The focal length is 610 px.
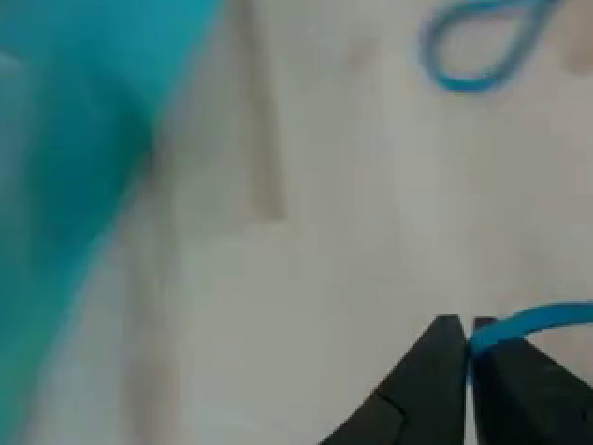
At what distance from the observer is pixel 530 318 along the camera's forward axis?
0.142m

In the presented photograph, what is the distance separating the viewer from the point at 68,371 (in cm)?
21.1

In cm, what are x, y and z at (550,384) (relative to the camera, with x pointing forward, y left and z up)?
(7.2, -3.2, -2.1)

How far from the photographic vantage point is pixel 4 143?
0.201m

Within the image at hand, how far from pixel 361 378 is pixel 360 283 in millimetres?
26

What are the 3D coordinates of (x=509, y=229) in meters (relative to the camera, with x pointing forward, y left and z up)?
(0.149, -0.055, -0.002)

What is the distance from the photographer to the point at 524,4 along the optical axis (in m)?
0.160

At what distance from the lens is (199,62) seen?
0.214 m

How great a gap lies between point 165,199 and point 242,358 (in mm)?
60

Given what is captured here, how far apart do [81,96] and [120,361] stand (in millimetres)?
82

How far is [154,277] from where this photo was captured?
0.203 metres

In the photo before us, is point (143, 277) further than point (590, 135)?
Yes

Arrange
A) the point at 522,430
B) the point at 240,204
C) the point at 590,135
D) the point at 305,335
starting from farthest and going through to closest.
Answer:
the point at 240,204 → the point at 305,335 → the point at 590,135 → the point at 522,430

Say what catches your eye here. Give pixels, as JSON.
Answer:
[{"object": "blue rubber band", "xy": [560, 324]}]

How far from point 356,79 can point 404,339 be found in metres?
0.078

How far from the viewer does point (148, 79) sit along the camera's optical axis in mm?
206

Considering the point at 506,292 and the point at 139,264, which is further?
the point at 139,264

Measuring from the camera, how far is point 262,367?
17.6 centimetres
